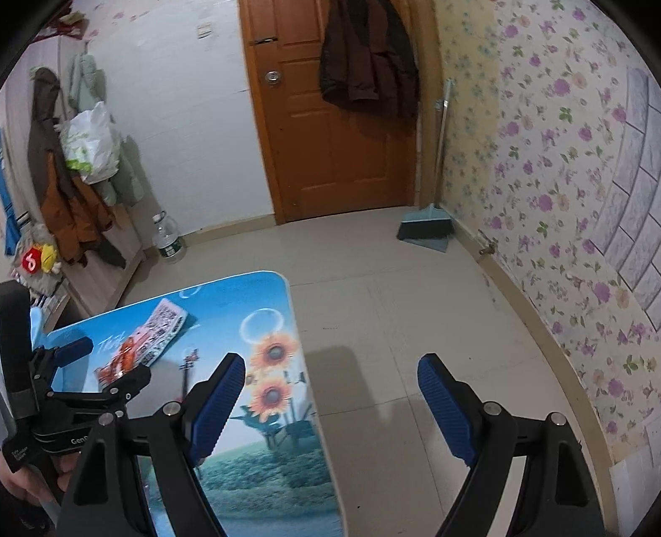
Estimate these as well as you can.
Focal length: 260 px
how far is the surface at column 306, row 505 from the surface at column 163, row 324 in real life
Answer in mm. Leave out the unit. 270
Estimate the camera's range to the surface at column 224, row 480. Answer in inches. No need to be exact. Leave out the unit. 6
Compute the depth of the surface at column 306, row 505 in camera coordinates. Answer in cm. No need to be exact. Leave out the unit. 13
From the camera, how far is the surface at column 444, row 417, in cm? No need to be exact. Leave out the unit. 8
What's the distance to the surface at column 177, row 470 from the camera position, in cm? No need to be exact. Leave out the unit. 4
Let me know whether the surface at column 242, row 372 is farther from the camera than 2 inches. Yes
